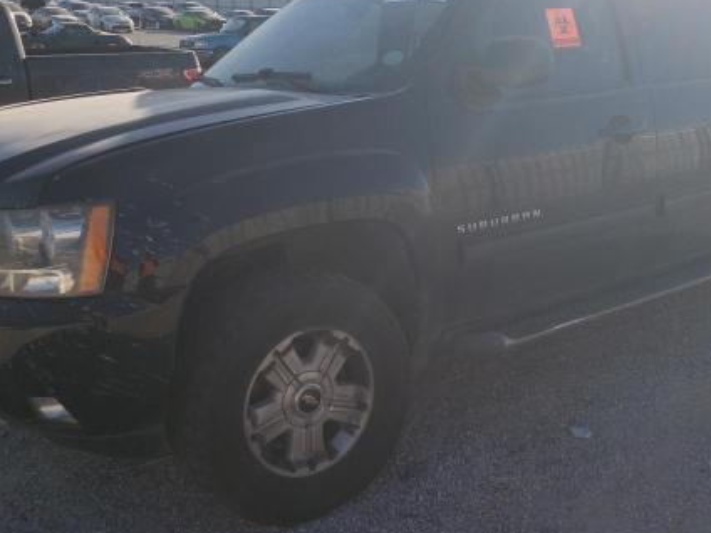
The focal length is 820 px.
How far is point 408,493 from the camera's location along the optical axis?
3.07 meters

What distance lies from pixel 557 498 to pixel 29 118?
2.42 metres

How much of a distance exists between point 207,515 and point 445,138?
1.62 metres

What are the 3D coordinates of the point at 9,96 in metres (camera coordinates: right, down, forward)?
(-3.43, -1.69, 8.32)

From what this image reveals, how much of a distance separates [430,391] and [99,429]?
1803 millimetres

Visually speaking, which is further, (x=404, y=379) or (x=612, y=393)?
(x=612, y=393)

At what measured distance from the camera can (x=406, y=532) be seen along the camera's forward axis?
2.83 metres

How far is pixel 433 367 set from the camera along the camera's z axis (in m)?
4.20

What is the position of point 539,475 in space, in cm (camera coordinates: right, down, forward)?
(71, 81, 315)

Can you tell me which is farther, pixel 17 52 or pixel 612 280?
pixel 17 52

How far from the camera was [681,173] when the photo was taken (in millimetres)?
3808

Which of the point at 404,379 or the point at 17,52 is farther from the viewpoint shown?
the point at 17,52

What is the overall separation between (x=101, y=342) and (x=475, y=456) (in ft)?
5.23

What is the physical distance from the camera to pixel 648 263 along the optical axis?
12.7ft

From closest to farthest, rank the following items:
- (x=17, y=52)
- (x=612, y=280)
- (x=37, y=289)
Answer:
(x=37, y=289), (x=612, y=280), (x=17, y=52)

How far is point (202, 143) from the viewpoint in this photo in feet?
8.50

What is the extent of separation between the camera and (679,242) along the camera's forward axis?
3963 mm

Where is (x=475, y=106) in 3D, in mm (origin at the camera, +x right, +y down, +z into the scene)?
(458, -612, 3106)

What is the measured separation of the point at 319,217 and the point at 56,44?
9.93 m

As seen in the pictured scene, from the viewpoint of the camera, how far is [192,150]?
8.42 ft

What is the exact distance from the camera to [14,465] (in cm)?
335

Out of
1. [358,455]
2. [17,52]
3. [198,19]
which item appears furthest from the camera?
[198,19]

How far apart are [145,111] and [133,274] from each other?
2.66 ft
